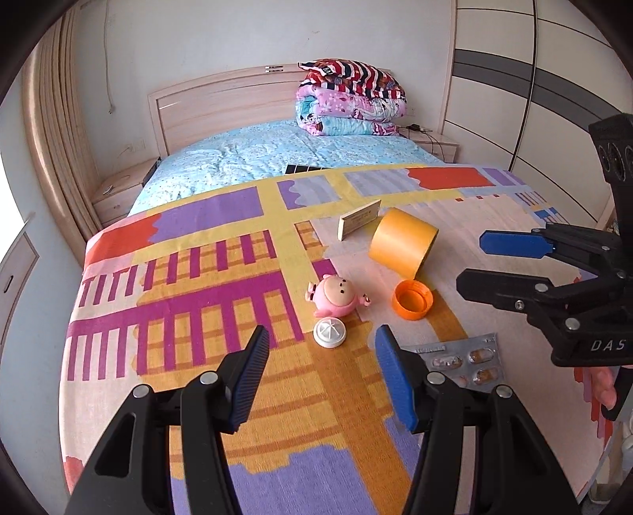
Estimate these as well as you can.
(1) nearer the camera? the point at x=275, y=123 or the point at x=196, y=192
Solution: The point at x=196, y=192.
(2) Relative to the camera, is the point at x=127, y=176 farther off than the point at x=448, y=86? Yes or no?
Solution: No.
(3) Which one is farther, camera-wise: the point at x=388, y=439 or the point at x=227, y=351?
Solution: The point at x=227, y=351.
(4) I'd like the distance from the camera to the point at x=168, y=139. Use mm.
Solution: 1271 mm.
